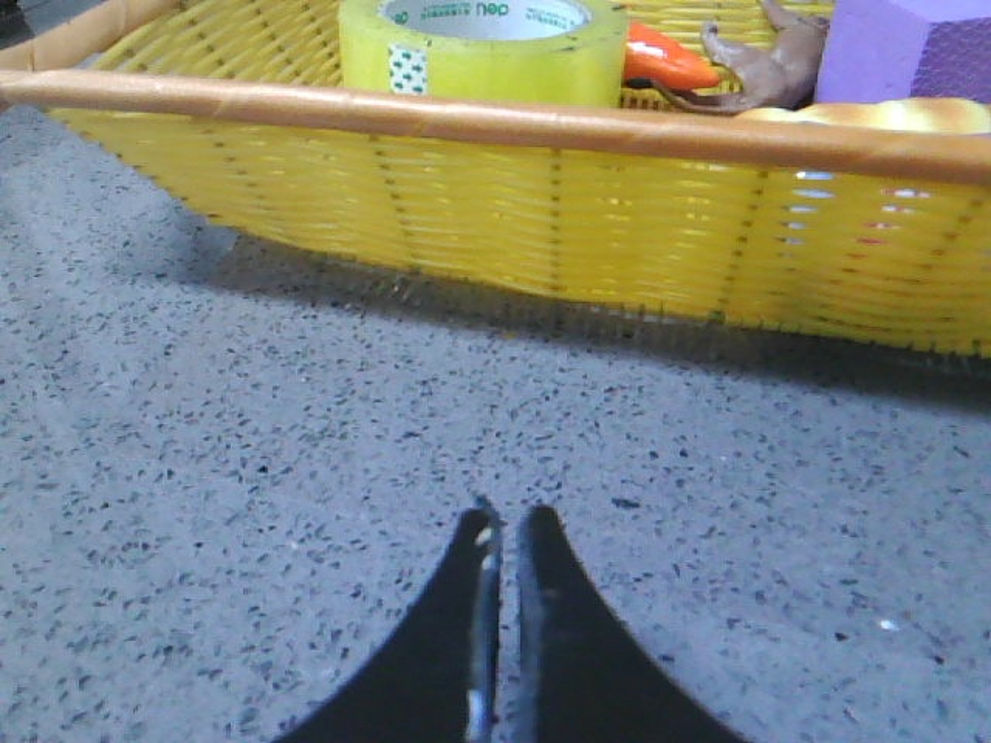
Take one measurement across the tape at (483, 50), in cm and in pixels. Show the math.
Physical size ≈ 10.2 cm
Opposite edges: (341, 39), (623, 54)
Size in the image = sqrt((623 - 341)^2 + (54 - 39)^2) = 282 px
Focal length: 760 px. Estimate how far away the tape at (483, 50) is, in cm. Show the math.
Distance from the camera = focal length * physical size / size in the image = 760 * 10.2 / 282 = 27.5 cm
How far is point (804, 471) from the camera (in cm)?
18.4
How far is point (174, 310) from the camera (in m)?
0.23
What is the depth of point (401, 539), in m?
0.17
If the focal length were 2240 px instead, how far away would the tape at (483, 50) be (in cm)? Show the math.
Distance from the camera = focal length * physical size / size in the image = 2240 * 10.2 / 282 = 81.0 cm
